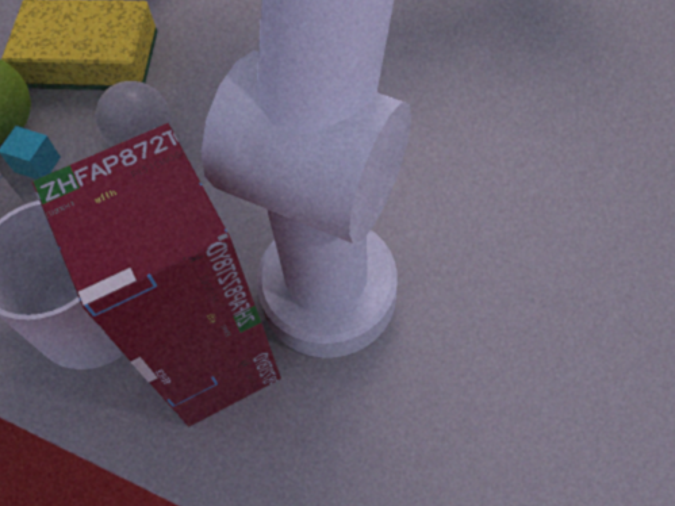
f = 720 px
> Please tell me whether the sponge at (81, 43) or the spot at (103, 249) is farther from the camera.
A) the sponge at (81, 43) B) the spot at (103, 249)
A
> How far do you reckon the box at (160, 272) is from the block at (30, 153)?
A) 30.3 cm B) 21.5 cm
A
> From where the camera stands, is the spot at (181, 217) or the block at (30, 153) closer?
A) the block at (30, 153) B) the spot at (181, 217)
B
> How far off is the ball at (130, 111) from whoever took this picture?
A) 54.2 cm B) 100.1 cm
A
